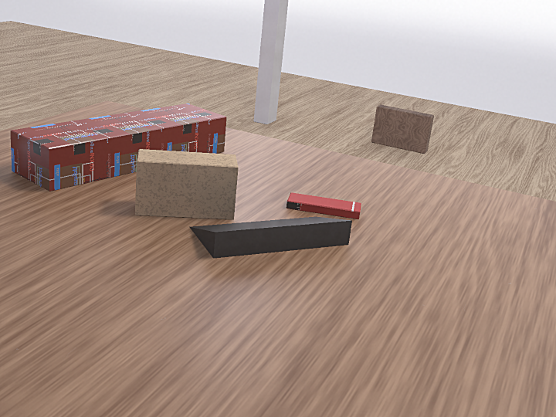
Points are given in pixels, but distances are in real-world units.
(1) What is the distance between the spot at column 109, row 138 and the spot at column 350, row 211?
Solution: roughly 24 cm
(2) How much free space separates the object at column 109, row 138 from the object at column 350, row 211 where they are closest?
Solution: roughly 14 cm
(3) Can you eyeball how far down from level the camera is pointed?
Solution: roughly 22°
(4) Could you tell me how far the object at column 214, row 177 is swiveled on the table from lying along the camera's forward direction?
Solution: roughly 81°
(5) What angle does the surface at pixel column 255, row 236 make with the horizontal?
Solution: roughly 90°
